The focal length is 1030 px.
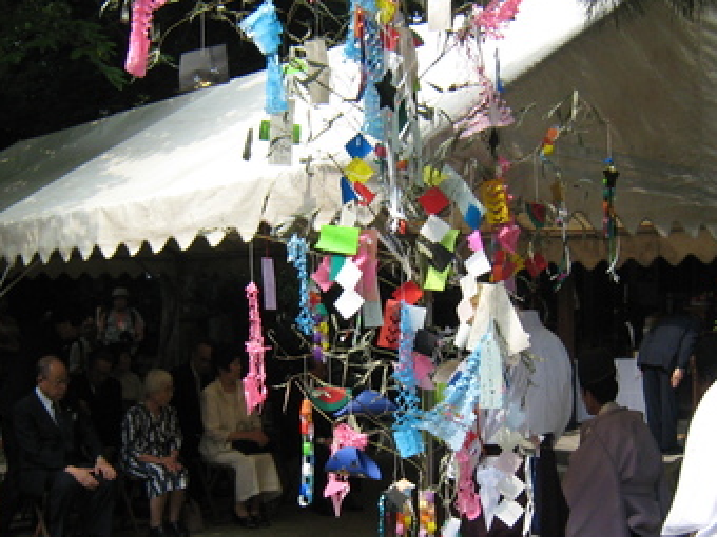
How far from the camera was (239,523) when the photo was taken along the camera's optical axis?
24.0 feet

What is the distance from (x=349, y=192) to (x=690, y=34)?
2.82 meters

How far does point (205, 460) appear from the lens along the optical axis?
740cm

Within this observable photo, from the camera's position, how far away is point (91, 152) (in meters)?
8.21

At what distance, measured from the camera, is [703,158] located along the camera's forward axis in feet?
18.3

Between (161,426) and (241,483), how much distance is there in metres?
0.68

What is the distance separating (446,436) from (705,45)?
3275 millimetres

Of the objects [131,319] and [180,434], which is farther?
[131,319]

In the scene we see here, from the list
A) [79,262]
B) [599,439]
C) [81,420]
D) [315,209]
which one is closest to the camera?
[315,209]

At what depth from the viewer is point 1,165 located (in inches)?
377

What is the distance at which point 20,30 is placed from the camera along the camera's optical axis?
9653 millimetres

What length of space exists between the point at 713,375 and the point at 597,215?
187 inches

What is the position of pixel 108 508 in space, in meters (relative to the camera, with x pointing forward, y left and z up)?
(6.57, 1.60, -1.54)

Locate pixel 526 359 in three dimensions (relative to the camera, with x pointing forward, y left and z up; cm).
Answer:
(383, -63, -34)

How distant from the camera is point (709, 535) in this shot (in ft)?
9.59

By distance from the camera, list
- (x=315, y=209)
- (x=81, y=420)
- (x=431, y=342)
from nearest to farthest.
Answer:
1. (x=431, y=342)
2. (x=315, y=209)
3. (x=81, y=420)

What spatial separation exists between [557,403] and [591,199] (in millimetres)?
978

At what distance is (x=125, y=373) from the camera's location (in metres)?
8.90

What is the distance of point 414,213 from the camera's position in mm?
3699

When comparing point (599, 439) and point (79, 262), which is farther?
point (79, 262)

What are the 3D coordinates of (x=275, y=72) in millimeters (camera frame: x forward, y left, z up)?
(3782, 299, 704)

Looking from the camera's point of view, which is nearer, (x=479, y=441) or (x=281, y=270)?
(x=479, y=441)

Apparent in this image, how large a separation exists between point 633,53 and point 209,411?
12.9 feet
